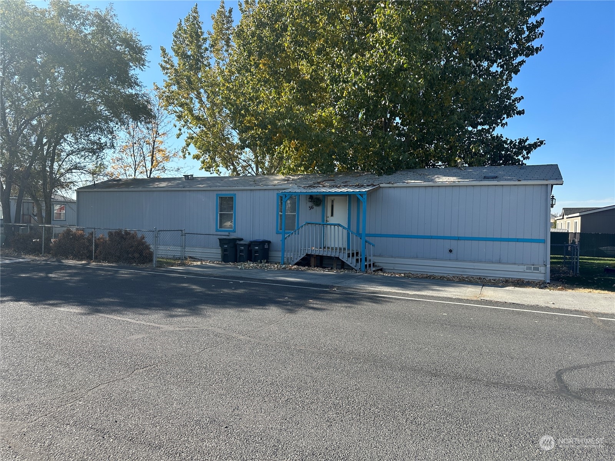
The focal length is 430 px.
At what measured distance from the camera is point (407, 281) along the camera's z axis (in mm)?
11734

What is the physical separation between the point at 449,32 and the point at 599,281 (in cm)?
1143

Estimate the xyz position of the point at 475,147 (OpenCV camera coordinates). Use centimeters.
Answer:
(763, -378, 1964)

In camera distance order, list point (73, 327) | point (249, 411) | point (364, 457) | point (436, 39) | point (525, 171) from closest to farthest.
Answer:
point (364, 457)
point (249, 411)
point (73, 327)
point (525, 171)
point (436, 39)

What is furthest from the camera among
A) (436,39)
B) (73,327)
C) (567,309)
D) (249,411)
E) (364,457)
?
(436,39)

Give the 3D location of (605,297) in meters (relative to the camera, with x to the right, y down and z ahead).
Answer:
(6.55, 1.48, 9.48)

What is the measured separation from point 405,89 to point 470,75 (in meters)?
4.41

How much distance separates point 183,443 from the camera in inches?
126

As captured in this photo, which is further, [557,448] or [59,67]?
[59,67]

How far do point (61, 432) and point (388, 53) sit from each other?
1548 cm

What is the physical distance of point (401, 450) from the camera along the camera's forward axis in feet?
10.3

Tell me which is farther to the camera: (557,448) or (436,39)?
(436,39)

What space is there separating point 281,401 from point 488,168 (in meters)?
12.9

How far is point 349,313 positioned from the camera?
299 inches

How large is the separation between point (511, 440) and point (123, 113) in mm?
20801

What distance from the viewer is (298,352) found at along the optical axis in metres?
5.37

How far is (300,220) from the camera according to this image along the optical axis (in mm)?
15672

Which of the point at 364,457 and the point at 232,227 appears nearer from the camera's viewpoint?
the point at 364,457

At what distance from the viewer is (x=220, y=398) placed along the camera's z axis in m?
3.97

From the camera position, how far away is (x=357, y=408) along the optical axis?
3824 millimetres

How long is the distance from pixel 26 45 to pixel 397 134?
15.4m

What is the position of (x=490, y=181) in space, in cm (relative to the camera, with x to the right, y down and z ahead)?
(530, -143, 1250)

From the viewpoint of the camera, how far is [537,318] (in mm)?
7508
